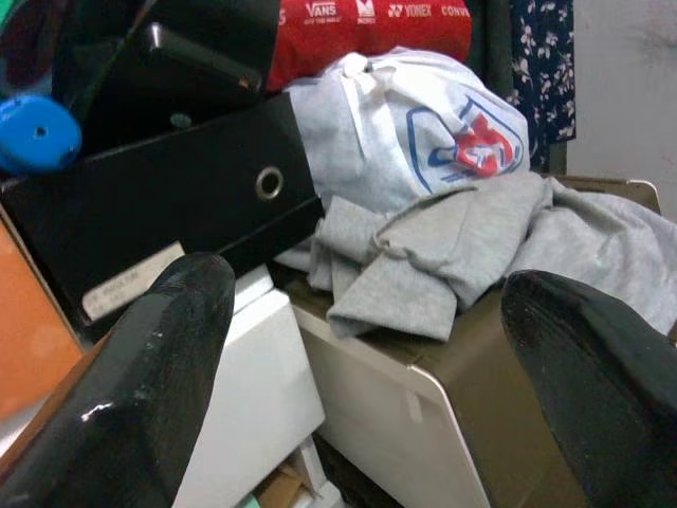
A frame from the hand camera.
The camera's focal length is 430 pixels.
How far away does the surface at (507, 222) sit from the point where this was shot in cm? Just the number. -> 34.9
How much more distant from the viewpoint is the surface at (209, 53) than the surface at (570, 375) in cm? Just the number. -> 18.1
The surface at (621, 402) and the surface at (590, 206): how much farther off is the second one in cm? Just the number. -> 31.4
